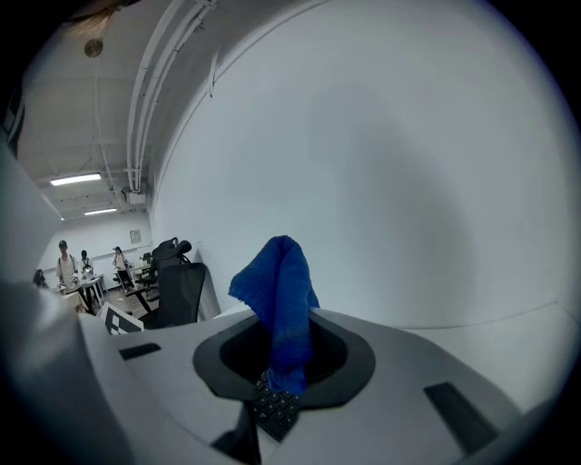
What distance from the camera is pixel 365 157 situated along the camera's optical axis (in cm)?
25.8

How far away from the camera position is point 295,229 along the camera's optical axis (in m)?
0.40

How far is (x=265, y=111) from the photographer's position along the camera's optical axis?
376mm

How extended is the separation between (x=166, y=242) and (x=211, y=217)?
1046 mm

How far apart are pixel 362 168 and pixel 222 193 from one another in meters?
0.55

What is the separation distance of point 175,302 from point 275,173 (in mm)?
1042

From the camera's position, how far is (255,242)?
50.4 centimetres

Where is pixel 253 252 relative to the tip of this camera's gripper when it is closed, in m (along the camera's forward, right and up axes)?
(0.412, -0.126, -0.015)

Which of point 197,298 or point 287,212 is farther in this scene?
point 197,298

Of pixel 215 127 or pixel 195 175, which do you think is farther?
pixel 195 175

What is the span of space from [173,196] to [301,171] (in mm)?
1302

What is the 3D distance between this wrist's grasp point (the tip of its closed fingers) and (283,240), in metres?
0.05

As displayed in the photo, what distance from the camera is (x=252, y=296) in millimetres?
75

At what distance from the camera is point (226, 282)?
2.233 ft

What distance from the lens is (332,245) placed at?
34.6 centimetres

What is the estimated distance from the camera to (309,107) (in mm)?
299

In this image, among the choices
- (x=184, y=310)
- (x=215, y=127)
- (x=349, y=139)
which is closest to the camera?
(x=349, y=139)

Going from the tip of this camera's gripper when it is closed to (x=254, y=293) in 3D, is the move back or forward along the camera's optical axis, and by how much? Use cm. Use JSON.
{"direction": "back", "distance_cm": 3.0}

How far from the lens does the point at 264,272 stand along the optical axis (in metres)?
0.09

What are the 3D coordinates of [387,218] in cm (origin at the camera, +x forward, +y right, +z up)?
(25.9, 21.5, 3.5)

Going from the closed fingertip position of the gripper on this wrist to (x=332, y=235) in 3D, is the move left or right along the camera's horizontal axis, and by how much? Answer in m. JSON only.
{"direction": "right", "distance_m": 0.121}

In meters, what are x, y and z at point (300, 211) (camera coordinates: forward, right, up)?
(0.381, 0.033, 0.065)

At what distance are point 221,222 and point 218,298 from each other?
51.7 centimetres

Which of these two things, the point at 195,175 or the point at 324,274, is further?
the point at 195,175

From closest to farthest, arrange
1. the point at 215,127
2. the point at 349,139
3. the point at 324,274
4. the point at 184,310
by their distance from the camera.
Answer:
the point at 349,139 < the point at 324,274 < the point at 215,127 < the point at 184,310

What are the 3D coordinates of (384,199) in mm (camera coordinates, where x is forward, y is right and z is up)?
(255, 207, 76)

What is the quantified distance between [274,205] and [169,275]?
0.97m
